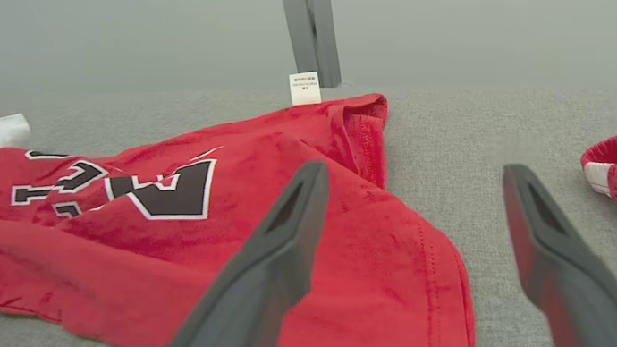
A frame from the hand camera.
Give the depth of the point at x=29, y=228 relative to the camera. In centimeters, please. Just the number.

27.3

From the camera's point of view, which is nearer: the point at x=115, y=42 or the point at x=111, y=127?

point at x=111, y=127

Figure out the depth difference between the point at x=382, y=186 and the closer point at x=300, y=186
In centimeters, please. Just the number.

18.2

Compute the depth of the point at x=489, y=114 in camera coordinates. In centimeters, please. Just the number.

35.9

Tell me how far into the scene the point at x=484, y=206 sits, measured from the camera. In centimeters, please. Just the number.

26.6

